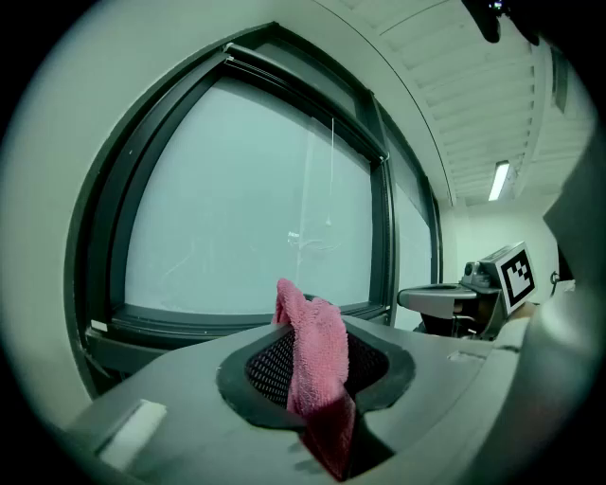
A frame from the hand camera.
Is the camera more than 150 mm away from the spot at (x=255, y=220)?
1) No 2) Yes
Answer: 2)
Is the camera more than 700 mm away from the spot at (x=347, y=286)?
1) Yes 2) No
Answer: 2)
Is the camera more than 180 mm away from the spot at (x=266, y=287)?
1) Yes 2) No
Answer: 1)
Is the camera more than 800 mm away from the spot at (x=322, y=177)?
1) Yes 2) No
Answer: 2)
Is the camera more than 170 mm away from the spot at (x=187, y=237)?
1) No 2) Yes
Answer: 2)
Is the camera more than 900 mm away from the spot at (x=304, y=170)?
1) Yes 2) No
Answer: 2)
